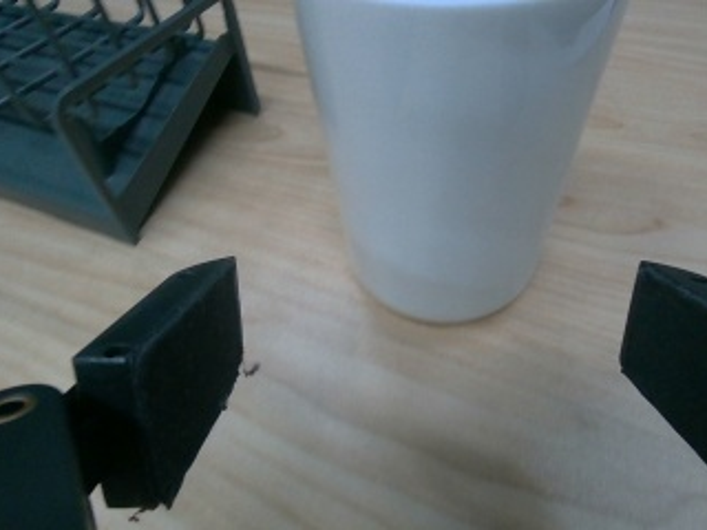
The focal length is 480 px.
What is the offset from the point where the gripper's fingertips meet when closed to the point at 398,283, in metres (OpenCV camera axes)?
(-0.002, -0.003, 0.033)

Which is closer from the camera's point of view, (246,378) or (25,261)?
(246,378)

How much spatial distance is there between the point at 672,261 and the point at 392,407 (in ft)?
0.37

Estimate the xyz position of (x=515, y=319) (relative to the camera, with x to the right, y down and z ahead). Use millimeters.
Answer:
(53, 18, 154)

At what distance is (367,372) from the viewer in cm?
14.8

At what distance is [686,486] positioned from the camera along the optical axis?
117 millimetres

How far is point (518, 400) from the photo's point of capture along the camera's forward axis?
13.7 centimetres

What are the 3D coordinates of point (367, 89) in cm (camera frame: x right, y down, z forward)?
(0.3, -3.5, 9.5)

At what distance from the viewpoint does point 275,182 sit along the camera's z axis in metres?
0.21

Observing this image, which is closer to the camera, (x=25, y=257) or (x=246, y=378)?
(x=246, y=378)

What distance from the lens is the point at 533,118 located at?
0.308ft

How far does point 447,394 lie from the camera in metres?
0.14

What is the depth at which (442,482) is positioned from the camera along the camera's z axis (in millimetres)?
125

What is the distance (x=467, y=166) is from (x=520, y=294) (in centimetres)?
7.3

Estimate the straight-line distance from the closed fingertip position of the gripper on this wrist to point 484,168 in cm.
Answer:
3.3

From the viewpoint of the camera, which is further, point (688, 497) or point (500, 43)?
point (688, 497)

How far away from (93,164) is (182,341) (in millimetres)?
121

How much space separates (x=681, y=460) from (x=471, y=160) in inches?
3.89

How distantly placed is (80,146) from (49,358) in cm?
7.0

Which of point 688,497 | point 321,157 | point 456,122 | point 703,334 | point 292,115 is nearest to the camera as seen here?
point 703,334

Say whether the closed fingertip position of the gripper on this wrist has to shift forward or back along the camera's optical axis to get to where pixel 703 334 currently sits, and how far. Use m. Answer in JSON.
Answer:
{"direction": "back", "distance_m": 0.042}

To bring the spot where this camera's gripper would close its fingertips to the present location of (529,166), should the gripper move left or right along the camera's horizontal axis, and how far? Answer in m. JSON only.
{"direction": "right", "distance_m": 0.023}

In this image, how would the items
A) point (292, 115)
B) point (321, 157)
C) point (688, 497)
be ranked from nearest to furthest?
point (688, 497)
point (321, 157)
point (292, 115)

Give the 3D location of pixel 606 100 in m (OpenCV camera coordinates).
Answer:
(0.123, -0.080, 0.225)

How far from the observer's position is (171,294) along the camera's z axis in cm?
7.9

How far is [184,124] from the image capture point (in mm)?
201

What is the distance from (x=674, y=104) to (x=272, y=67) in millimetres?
208
